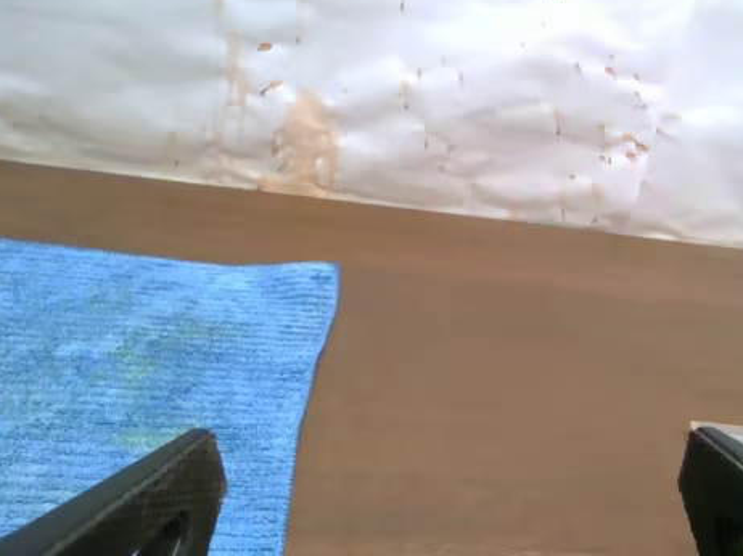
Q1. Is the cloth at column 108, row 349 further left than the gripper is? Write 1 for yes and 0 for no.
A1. 1

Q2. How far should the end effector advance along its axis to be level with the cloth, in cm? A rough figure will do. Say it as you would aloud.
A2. Twenty-one centimetres.

